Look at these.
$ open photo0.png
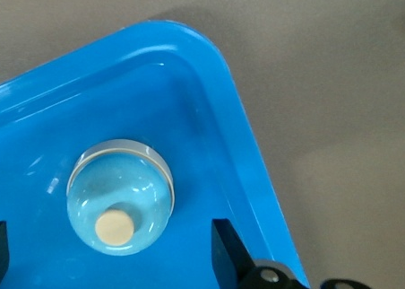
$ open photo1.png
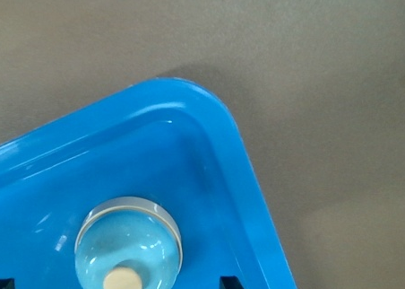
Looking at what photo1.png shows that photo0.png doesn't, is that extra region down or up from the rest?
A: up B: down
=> A
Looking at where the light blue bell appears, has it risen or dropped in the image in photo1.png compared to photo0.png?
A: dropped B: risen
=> A
